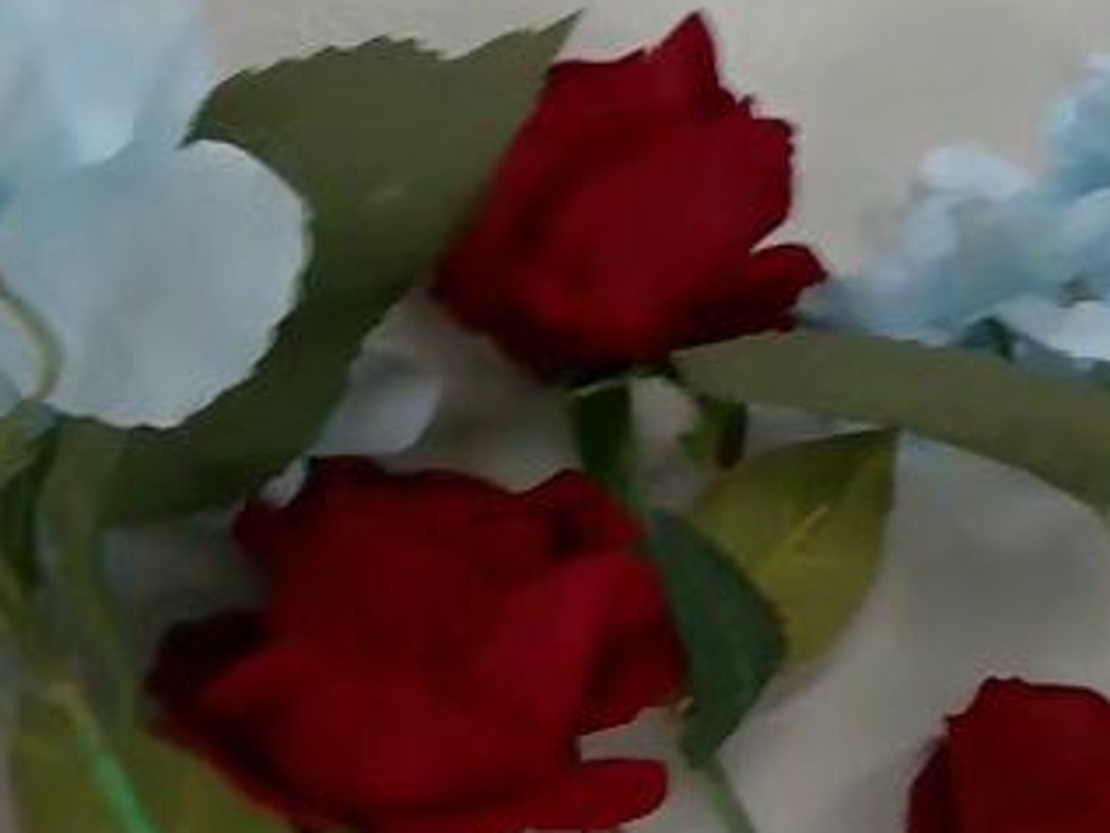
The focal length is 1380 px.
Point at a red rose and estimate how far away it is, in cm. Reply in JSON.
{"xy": [397, 663], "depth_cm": 21.5}
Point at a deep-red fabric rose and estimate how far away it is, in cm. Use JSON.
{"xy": [1027, 827], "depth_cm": 28.8}
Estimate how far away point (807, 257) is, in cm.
28.3
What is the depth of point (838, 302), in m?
0.280
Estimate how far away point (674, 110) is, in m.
0.255
